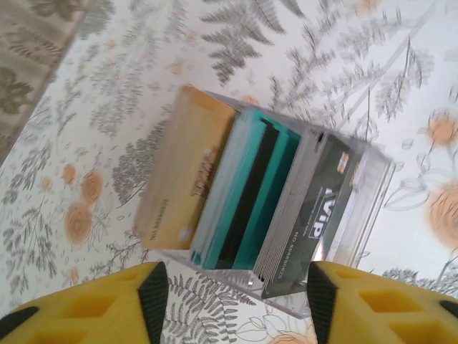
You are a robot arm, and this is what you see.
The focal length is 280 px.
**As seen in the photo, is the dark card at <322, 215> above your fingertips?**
Yes.

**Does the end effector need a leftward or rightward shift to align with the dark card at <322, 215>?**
I'm going with right.

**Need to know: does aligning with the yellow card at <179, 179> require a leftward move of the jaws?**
yes

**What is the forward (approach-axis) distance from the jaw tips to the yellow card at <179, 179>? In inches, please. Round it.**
About 3 in.

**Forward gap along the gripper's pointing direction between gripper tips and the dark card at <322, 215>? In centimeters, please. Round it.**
6 cm from the fingertips.

